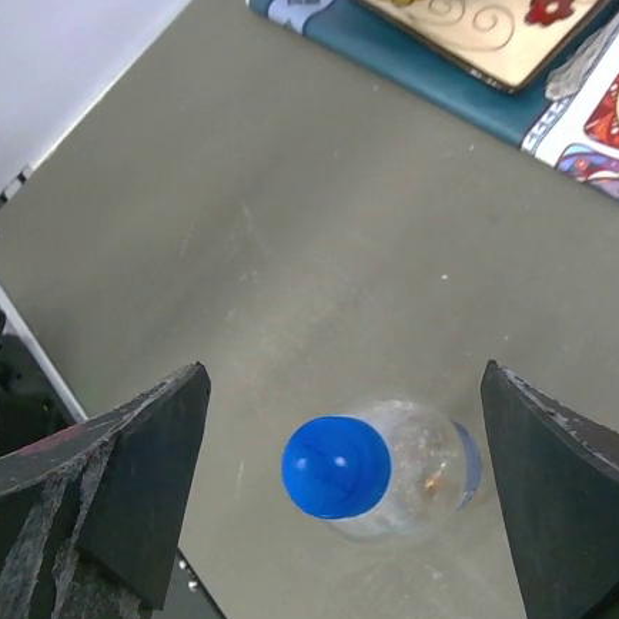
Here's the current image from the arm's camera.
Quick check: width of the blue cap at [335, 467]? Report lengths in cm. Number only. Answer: 3.2
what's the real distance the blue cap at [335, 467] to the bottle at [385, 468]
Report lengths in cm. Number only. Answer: 1.5
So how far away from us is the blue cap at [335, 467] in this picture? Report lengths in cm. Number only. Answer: 15.9
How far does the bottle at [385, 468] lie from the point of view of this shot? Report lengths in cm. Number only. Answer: 16.4
